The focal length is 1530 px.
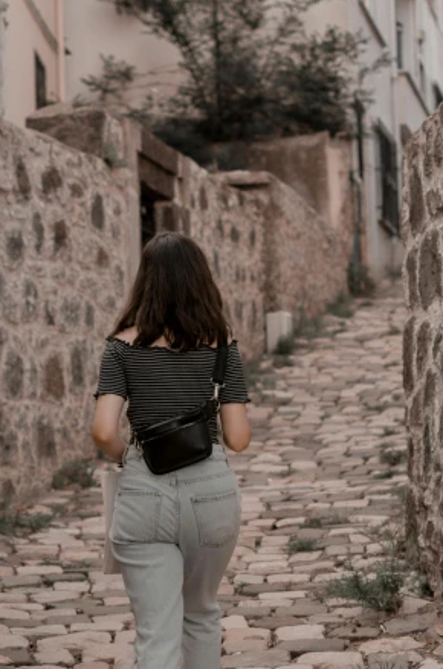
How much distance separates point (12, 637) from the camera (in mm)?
6061

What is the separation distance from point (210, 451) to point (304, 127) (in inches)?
560

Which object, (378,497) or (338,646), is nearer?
(338,646)

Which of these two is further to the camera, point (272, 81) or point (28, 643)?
point (272, 81)

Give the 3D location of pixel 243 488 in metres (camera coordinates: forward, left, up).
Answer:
(9.22, -0.13, -0.93)

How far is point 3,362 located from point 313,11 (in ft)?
36.3

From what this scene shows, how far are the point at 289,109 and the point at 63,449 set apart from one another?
9282mm

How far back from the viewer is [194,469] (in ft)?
14.3

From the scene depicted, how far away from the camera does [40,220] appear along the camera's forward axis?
9318mm

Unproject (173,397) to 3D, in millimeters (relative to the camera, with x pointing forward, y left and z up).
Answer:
(4410, 139, -183)

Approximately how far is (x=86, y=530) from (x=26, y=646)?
2.29 metres

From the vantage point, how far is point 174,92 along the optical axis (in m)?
18.6

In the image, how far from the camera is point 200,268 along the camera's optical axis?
4.49 m

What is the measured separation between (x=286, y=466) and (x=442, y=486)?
349 cm

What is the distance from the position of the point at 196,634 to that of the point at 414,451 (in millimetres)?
2610

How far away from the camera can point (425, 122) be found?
22.1ft

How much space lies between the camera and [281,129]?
1823cm

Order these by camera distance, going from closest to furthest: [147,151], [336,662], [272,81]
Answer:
[336,662], [147,151], [272,81]

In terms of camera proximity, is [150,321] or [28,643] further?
[28,643]

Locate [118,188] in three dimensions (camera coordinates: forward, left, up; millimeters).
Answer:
(10934, 733, 1036)

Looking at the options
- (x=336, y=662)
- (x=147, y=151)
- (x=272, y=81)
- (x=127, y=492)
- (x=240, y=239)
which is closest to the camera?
(x=127, y=492)

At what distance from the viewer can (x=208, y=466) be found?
4384 millimetres

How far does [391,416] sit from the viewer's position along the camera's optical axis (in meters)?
11.0
